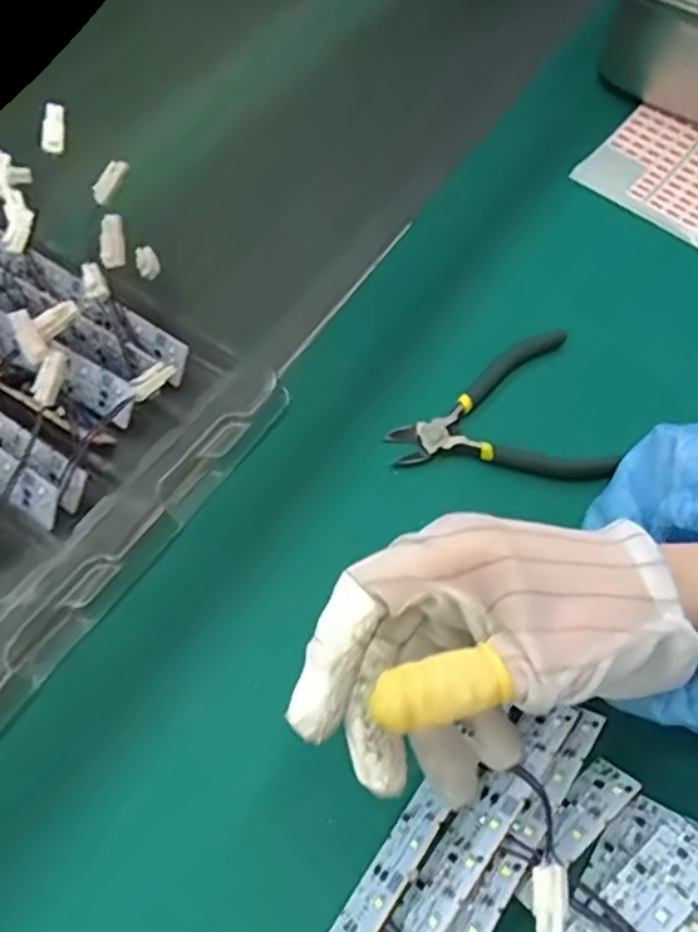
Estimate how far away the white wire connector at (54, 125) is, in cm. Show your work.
Edges: (54, 102), (52, 155)
Physical span ≈ 3.0 cm
Span in pixels = √((54 - 52)² + (155 - 102)²) = 53 px
Focal length ≈ 710 px
Depth = focal length × physical span / span in pixels = 710 × 3.0 / 53 = 40.2 cm
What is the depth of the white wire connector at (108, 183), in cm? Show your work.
Edges: (126, 161), (97, 204)
Physical span ≈ 2.9 cm
Span in pixels = √((126 - 97)² + (204 - 161)²) = 52 px
Depth = focal length × physical span / span in pixels = 710 × 2.9 / 52 = 39.6 cm
